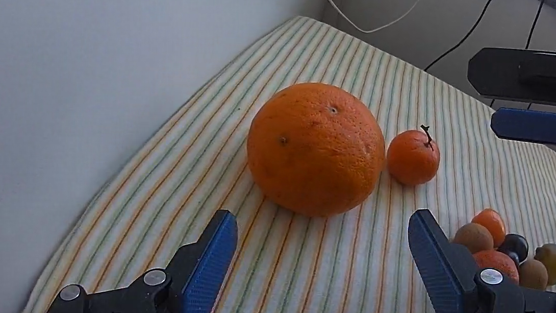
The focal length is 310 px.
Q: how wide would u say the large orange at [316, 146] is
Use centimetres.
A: 6.8 centimetres
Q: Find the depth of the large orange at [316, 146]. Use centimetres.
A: 14.2 centimetres
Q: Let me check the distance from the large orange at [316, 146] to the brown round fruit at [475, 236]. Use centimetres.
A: 11.8 centimetres
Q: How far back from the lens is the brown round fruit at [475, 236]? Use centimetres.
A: 17.2 centimetres
